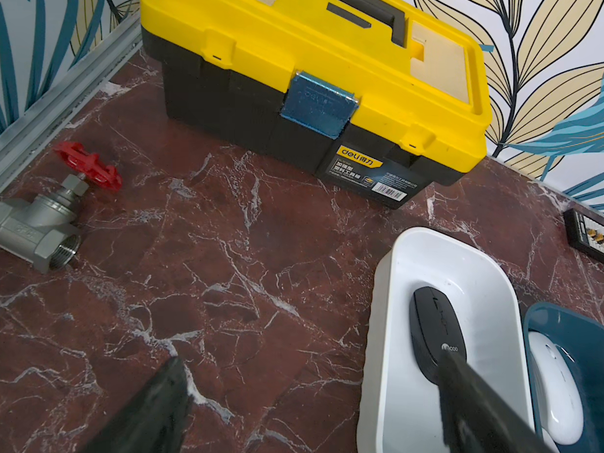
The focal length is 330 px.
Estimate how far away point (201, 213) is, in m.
0.371
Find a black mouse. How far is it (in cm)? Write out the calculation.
Location: (436, 332)
Endpoints: (411, 340), (460, 327)
Span in pixels = √((460 − 411)² + (340 − 327)²) = 51 px
Actual span ≈ 5.9 cm
Distance from the camera = focal length × actual span ÷ span in pixels = 330 × 5.9 ÷ 51 = 38.2 cm
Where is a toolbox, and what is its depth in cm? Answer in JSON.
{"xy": [308, 67], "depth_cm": 30.1}
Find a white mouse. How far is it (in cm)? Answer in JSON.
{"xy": [559, 399], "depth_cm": 38.0}
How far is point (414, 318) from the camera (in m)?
0.382
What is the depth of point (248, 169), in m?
0.417
